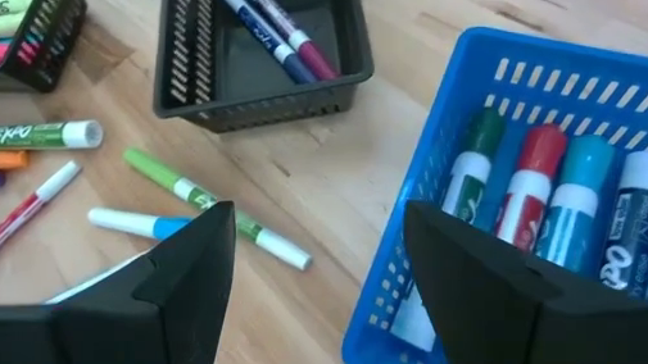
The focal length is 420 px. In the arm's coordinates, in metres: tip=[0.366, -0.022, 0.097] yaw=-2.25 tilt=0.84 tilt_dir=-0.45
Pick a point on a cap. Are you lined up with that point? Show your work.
Cap: pixel (544, 141)
Spot straight below the gripper: (355, 276)
Gap right in the image ≈ 0.093 m
Gap up in the image ≈ 0.055 m
Image right, in the arm's axes = (cos(yaw), sin(yaw)) = (cos(-2.25), sin(-2.25)) = (-0.628, -0.778)
Image up, in the arm's axes = (-sin(yaw), cos(yaw)) = (0.778, -0.628)
Move = gap right × image right + gap up × image up = 0.093 × (-0.628, -0.778) + 0.055 × (0.778, -0.628) = (-0.016, -0.107) m
Target = tip + move = (0.366, -0.022) + (-0.016, -0.107) = (0.350, -0.129) m
Length of the move = √((-0.016)² + (-0.107)²) = 0.108 m
Lined up (within 0.02 m)? 0.108 ≥ 0.02, so no
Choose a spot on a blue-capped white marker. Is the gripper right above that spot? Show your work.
Blue-capped white marker: pixel (152, 226)
Spot straight below the gripper: (355, 276)
Gap right in the image ≈ -0.111 m
Gap up in the image ≈ 0.030 m
Image right, in the arm's axes = (cos(yaw), sin(yaw)) = (cos(-2.25), sin(-2.25)) = (-0.628, -0.778)
Image up, in the arm's axes = (-sin(yaw), cos(yaw)) = (0.778, -0.628)
Move = gap right × image right + gap up × image up = -0.111 × (-0.628, -0.778) + 0.030 × (0.778, -0.628) = (0.093, 0.068) m
Target = tip + move = (0.366, -0.022) + (0.093, 0.068) = (0.459, 0.046) m
Length of the move = √(0.093² + 0.068²) = 0.115 m
Lined up (within 0.02 m)? 0.115 ≥ 0.02, so no
